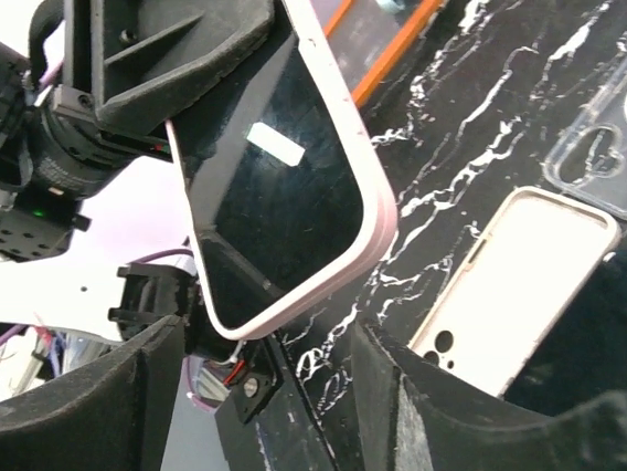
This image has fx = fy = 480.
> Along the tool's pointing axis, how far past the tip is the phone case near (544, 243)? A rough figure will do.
About 0.12 m
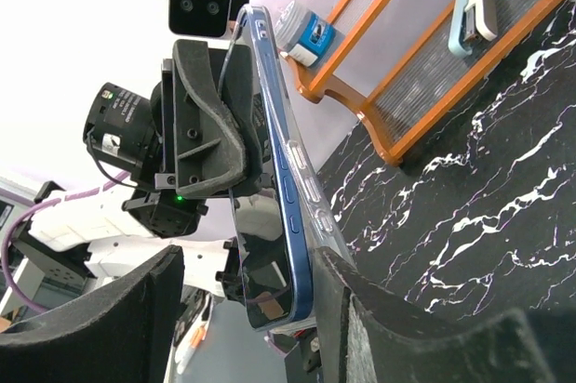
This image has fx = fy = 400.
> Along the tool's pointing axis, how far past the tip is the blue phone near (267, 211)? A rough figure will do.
About 0.03 m
